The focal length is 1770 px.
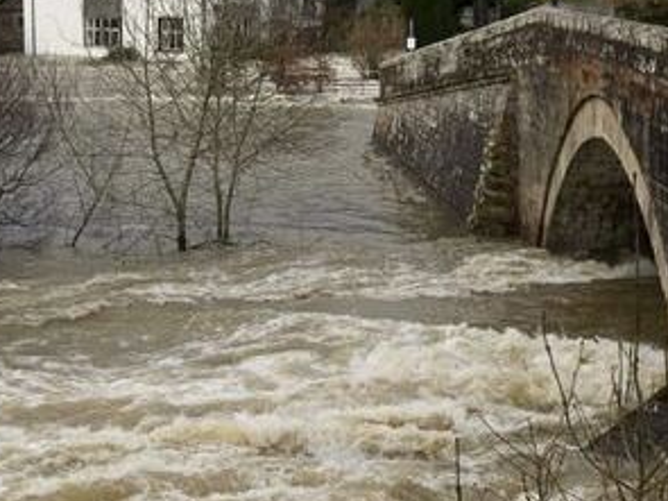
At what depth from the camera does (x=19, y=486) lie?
12.1 meters

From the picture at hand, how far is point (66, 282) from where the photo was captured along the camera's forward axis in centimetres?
2031

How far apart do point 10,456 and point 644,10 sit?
2678 cm

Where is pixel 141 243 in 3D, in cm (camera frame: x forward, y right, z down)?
(2291, -246, -9)

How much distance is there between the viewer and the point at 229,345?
1656cm

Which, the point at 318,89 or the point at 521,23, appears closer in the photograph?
the point at 521,23

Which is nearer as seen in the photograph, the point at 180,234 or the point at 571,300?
the point at 571,300

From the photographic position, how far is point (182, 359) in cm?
1612

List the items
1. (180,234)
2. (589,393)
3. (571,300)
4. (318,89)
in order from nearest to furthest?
(589,393) < (571,300) < (180,234) < (318,89)

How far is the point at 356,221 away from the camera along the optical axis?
24971 millimetres

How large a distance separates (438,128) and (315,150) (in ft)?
14.5

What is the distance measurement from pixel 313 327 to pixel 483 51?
9.07m

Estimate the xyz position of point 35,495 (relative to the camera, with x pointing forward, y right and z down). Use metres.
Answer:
(11.84, -1.97, 1.62)

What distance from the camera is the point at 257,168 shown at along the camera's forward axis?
29.0 meters

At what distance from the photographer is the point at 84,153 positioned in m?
27.2

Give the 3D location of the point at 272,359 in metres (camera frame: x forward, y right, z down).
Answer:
(15.71, -0.54, 0.96)

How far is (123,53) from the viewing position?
2370 centimetres

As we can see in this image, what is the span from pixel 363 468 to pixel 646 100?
5104mm

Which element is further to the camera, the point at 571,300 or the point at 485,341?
the point at 571,300

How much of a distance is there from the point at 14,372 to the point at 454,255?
749cm

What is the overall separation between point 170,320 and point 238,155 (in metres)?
5.29

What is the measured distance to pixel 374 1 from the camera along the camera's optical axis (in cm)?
5389

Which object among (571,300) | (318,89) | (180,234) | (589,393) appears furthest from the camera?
(318,89)
